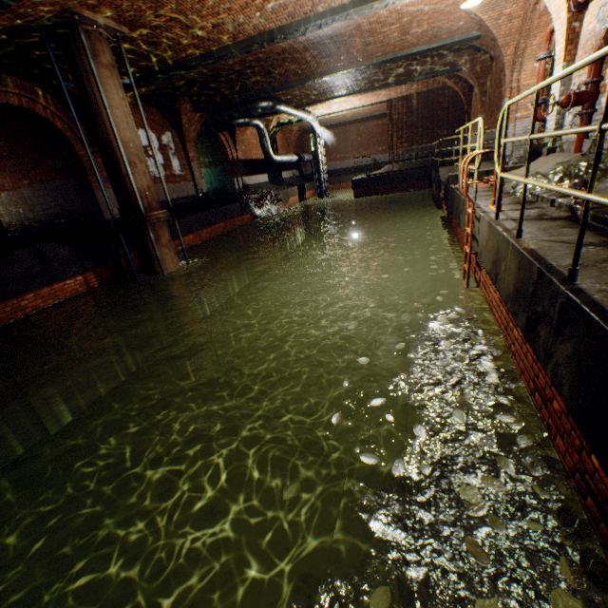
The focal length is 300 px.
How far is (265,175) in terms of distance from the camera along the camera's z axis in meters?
23.9

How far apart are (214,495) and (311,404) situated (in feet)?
11.2

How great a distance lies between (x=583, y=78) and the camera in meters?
6.18

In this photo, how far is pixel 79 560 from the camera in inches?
230

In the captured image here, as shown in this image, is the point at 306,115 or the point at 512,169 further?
the point at 306,115

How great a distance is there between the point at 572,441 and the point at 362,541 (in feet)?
15.3

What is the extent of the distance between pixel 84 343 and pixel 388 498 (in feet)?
28.5

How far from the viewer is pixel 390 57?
1134cm

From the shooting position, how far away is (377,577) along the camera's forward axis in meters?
4.77

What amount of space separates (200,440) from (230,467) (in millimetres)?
1315

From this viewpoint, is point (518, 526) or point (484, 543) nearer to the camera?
point (518, 526)

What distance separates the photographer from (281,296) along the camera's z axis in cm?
1656

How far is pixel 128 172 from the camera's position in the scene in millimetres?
7637

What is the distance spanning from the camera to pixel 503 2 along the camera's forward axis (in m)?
8.96

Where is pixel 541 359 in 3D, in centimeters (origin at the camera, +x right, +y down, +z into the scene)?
(183, 43, 235)

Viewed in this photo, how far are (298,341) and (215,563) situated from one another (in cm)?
749

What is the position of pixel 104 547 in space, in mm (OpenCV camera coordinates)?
(-3975, 4844, 6043)

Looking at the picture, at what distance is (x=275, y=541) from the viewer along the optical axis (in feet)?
19.0

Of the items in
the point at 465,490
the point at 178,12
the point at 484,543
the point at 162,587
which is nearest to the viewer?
the point at 465,490

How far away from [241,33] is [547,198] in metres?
8.44

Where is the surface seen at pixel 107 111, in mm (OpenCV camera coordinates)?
(-4593, -4504, 7117)

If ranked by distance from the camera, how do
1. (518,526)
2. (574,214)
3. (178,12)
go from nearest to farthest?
(518,526), (574,214), (178,12)

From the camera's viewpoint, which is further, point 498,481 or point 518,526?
point 518,526
